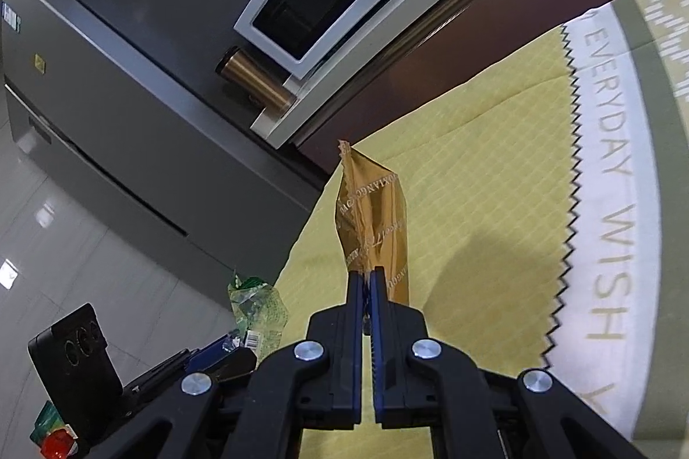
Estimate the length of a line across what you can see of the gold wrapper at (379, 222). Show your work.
True size ≈ 2.8 cm
Edge pixels: (335, 224), (406, 222)
Size in the image = √((406 − 335)² + (224 − 222)²) = 71 px
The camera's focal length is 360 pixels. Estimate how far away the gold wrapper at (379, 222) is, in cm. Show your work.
Distance = focal length × true size / size in the image = 360 × 2.8 / 71 = 14.2 cm
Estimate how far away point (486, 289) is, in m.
0.19
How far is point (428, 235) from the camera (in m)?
0.26
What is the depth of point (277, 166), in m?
0.83
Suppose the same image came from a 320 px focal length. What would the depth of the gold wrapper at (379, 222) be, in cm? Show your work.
Distance = focal length × true size / size in the image = 320 × 2.8 / 71 = 12.6 cm
